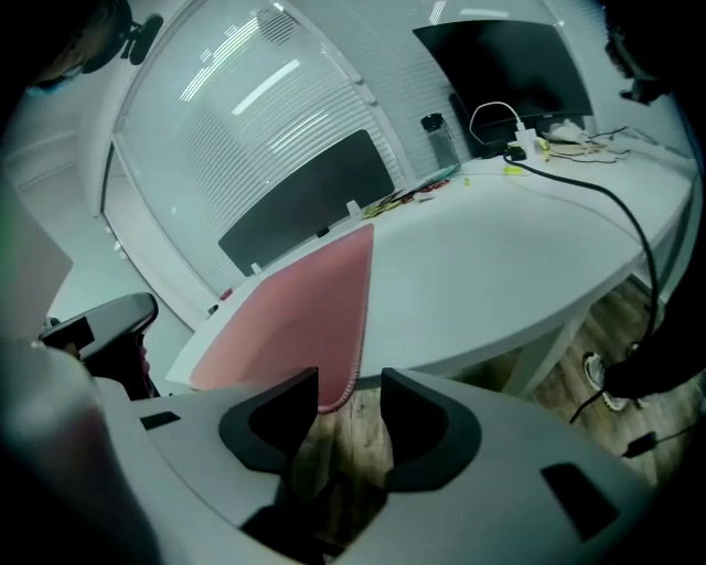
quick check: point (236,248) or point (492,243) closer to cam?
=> Point (492,243).
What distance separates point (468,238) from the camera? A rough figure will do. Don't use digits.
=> Seventeen centimetres.
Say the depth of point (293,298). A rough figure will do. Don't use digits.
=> Twenty-nine centimetres.
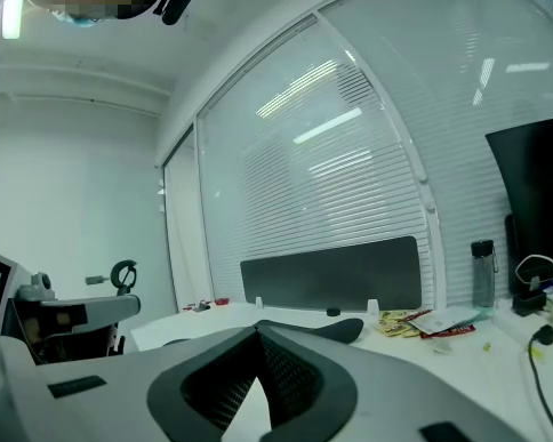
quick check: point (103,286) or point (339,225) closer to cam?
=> Point (339,225).
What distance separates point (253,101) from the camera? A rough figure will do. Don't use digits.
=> One hundred centimetres.
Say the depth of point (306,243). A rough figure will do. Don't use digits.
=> Seventy-three centimetres.
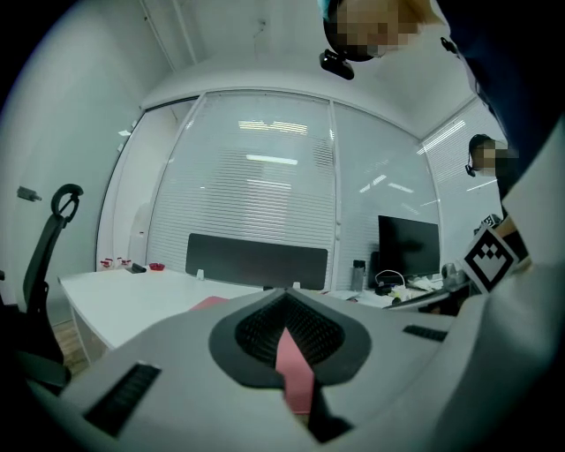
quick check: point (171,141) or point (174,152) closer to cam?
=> Point (174,152).
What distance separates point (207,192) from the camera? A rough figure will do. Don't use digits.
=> Seventy-six centimetres.
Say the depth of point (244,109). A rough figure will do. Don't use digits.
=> Ninety-one centimetres.
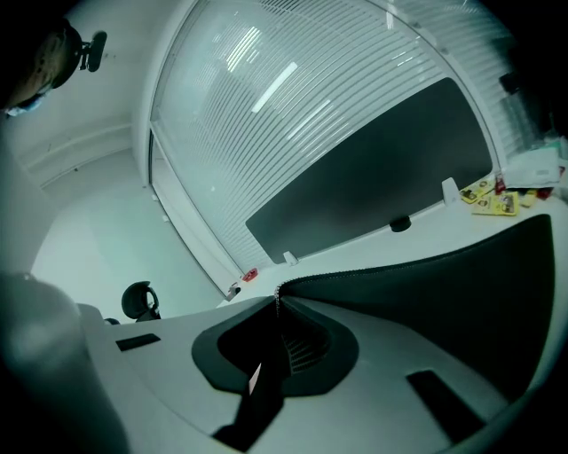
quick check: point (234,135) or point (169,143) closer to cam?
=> Point (234,135).
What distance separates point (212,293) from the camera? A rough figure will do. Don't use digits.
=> One hundred forty-two centimetres.
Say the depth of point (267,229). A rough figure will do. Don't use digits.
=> Fifty-two centimetres.
